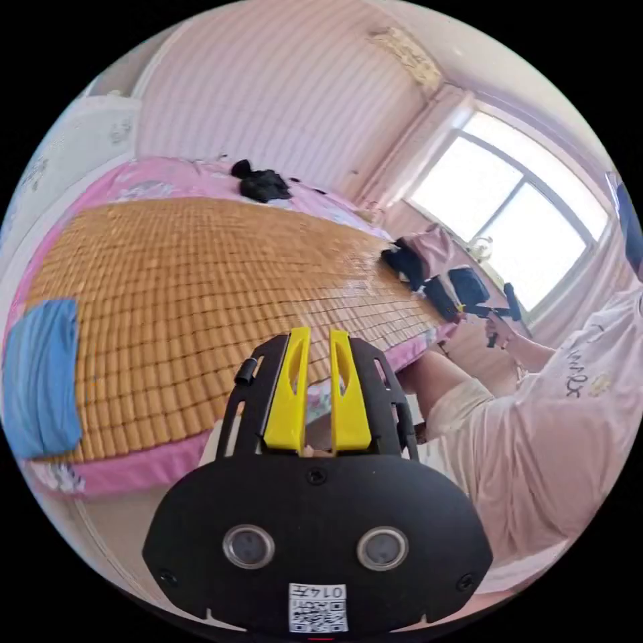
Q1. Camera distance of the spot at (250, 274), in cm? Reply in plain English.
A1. Approximately 46.0cm.

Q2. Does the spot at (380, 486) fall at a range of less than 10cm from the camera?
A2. yep

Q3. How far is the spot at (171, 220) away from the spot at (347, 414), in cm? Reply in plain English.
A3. approx 74.6cm

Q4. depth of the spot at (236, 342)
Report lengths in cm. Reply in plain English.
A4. Maybe 33.3cm.

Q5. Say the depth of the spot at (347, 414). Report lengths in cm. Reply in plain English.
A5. I'd estimate 7.0cm.

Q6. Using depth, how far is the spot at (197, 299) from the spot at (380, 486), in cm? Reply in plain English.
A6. I get 42.5cm.

